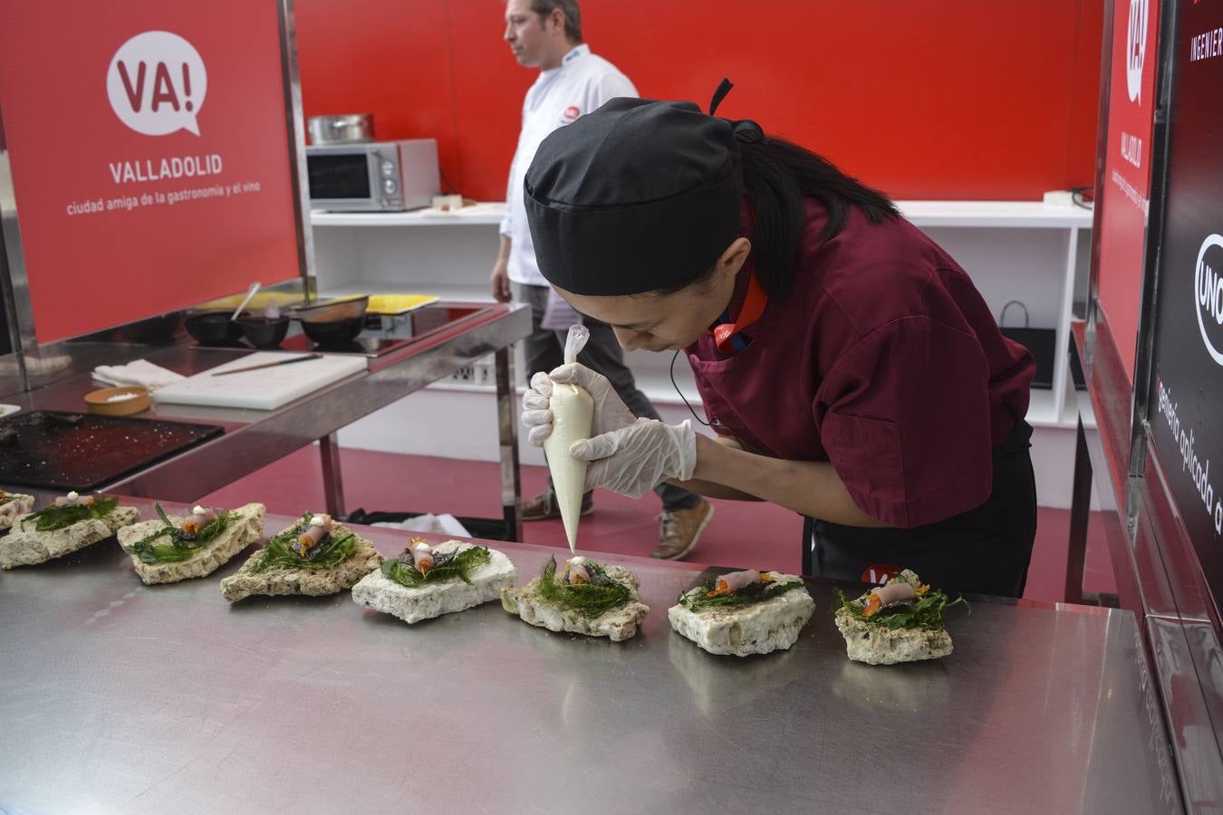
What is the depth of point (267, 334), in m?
2.64
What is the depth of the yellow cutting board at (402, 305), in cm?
315.2
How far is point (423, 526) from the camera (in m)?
3.04
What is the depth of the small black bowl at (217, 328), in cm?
269.1
